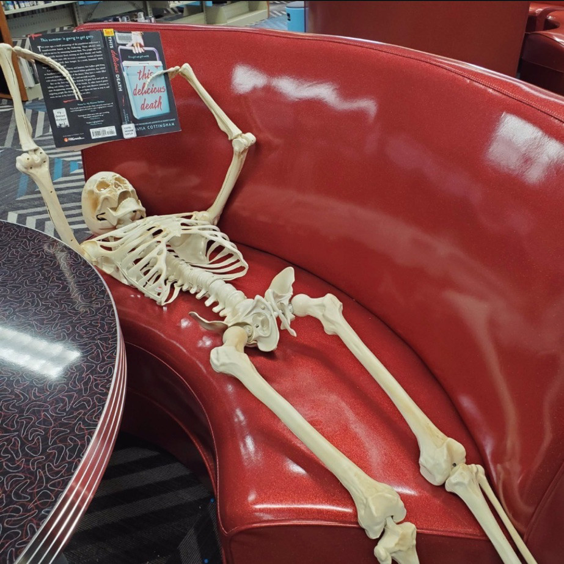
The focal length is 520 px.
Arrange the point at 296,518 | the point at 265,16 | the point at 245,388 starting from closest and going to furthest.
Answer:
the point at 296,518 < the point at 245,388 < the point at 265,16

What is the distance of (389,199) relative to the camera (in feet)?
3.70

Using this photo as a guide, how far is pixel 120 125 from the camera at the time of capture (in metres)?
1.35

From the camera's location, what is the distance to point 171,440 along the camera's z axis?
1.42 meters

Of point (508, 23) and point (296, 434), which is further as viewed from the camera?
point (508, 23)

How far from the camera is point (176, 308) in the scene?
1.30 metres

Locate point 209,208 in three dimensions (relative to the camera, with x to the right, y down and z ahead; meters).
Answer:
(-0.20, -0.21, 1.48)

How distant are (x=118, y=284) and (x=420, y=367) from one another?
0.80 metres

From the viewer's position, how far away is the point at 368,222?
118cm

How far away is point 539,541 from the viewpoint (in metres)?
0.80

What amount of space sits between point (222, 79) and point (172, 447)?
102 cm

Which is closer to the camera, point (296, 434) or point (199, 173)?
point (296, 434)

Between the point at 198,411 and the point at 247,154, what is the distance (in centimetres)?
68

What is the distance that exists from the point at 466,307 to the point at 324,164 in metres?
0.50

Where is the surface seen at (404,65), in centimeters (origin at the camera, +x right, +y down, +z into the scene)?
(26, -46, 112)

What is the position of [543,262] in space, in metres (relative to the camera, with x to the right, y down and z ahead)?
(0.42, -0.03, 0.83)

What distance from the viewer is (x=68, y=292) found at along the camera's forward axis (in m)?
1.04

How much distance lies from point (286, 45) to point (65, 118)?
0.58 metres

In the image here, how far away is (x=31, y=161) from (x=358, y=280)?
835 millimetres

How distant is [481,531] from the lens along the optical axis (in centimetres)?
83

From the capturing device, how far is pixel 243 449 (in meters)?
0.95

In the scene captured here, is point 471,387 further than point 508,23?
No

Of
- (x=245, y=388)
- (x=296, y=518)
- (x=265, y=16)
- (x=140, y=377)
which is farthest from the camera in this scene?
(x=265, y=16)
